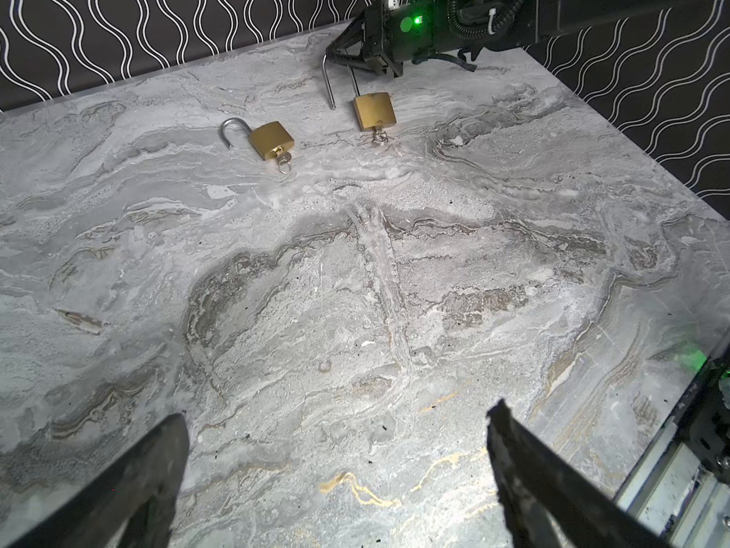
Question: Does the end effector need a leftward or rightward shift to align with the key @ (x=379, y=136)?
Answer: right

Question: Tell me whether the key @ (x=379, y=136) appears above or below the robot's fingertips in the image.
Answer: above

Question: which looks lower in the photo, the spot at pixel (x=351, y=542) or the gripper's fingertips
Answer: the spot at pixel (x=351, y=542)

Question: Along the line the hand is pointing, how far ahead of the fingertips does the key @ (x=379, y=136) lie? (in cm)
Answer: around 42.2 centimeters

